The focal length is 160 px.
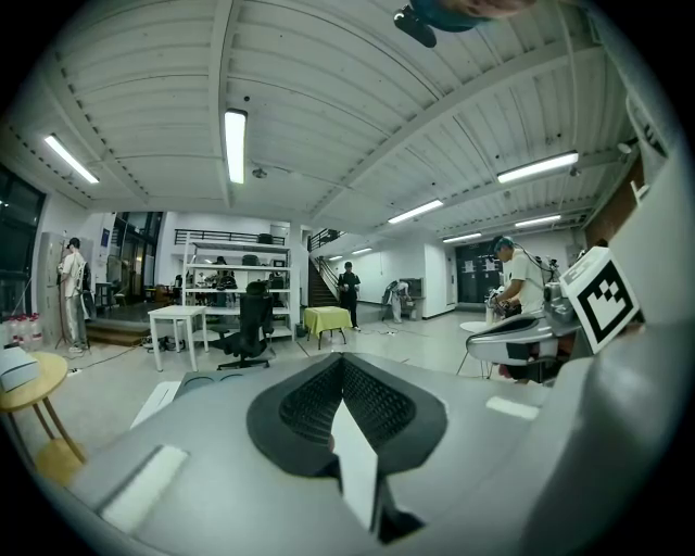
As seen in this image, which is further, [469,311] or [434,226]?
[469,311]

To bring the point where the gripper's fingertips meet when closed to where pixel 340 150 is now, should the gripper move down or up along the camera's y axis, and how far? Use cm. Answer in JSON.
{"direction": "up", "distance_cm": 179.2}

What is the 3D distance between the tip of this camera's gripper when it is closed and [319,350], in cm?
295.7

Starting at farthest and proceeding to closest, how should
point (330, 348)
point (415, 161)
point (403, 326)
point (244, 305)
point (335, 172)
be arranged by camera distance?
point (403, 326) > point (330, 348) > point (335, 172) > point (415, 161) > point (244, 305)

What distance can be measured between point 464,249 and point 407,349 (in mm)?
5654

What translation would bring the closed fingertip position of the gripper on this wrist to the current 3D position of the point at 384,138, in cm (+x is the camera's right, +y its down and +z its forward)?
(53.3, -180.8, 159.6)

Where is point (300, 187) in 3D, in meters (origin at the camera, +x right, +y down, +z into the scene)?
(-0.809, -1.672, 2.850)

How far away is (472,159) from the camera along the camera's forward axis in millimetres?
1765

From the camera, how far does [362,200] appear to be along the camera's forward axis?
3386mm

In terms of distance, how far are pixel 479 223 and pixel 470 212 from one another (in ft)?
3.363

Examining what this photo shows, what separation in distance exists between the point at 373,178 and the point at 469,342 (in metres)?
3.047

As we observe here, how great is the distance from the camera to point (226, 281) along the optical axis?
2653 millimetres

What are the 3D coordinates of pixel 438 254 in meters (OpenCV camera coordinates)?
(3.393, -0.725, 5.324)

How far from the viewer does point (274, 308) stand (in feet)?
11.185

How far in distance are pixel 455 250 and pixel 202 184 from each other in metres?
8.504

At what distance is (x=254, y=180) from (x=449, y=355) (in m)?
4.500

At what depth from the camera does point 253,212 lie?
3.326 meters

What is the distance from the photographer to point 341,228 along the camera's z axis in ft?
14.754

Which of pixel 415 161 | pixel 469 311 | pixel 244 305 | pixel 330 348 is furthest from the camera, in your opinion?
pixel 469 311

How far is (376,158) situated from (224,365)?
341.6 cm

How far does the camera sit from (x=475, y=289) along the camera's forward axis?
5630 millimetres

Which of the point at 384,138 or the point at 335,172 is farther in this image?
the point at 335,172

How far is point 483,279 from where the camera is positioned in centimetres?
539.5

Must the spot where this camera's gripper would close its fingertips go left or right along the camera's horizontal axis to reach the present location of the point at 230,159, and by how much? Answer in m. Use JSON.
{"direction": "left", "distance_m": 1.320}

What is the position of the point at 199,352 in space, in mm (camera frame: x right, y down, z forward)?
(-2336, 1265, 2006)

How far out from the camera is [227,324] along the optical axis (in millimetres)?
3087
